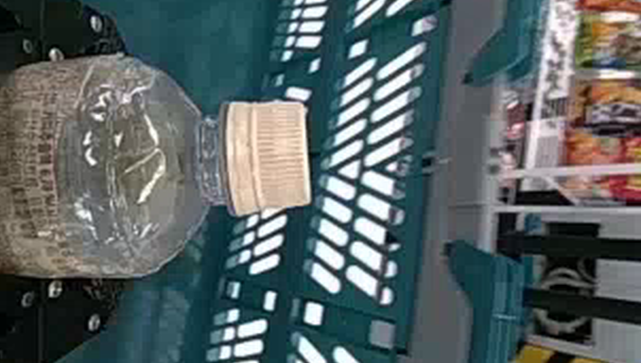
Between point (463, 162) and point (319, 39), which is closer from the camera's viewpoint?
point (463, 162)

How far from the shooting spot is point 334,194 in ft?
0.931

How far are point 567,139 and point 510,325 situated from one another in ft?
3.731

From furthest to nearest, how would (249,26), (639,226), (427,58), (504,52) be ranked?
(639,226) → (249,26) → (427,58) → (504,52)

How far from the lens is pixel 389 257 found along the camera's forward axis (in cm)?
23.7

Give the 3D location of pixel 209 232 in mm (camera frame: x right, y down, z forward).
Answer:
(-90, 41, 371)

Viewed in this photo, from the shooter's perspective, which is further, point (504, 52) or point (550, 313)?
point (550, 313)

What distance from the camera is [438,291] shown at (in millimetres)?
208

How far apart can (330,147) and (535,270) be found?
6.591 feet

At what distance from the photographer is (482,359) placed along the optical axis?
0.184 metres

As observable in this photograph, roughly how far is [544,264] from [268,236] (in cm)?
199.5

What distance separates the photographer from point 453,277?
0.205m

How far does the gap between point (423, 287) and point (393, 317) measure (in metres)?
0.023

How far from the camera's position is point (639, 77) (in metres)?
1.149

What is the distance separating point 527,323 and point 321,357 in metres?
1.991

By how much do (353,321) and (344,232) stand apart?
0.163ft

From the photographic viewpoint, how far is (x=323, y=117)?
1.021 ft

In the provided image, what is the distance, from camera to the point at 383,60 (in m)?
0.279

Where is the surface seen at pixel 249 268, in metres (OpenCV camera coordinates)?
(-0.053, 0.064, 0.341)

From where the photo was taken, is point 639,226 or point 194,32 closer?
point 194,32

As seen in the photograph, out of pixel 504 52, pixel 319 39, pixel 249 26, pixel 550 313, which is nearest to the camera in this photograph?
pixel 504 52

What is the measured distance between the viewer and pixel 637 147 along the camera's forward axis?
110.0 centimetres

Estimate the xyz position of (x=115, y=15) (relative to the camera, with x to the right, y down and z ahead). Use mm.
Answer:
(-152, -123, 331)
